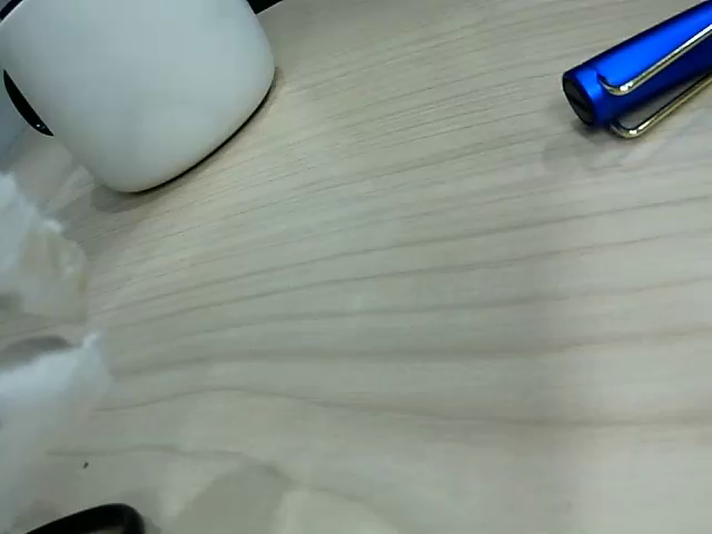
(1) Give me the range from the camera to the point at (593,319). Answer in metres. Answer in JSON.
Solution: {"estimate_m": 0.091}
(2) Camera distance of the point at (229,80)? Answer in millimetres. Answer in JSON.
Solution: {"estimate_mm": 181}
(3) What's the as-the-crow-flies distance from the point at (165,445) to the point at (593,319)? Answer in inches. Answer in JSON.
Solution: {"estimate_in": 3.1}
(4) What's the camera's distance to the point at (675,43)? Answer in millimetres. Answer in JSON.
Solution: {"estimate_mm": 104}
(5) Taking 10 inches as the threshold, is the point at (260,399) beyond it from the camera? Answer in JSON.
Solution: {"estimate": false}
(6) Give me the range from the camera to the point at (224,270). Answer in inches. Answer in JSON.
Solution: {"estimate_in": 5.7}
